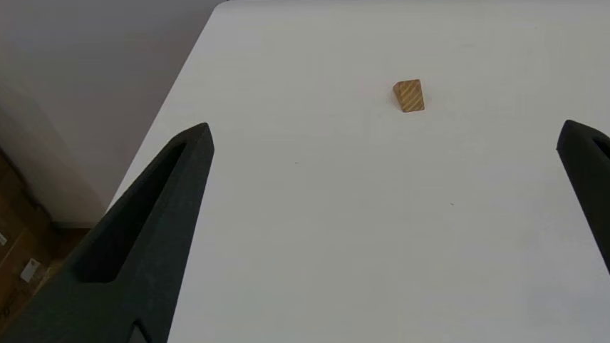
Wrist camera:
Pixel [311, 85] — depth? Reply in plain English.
21.6in.

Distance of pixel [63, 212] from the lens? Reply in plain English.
51.9in, roughly.

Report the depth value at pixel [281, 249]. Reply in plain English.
I'd say 15.3in.

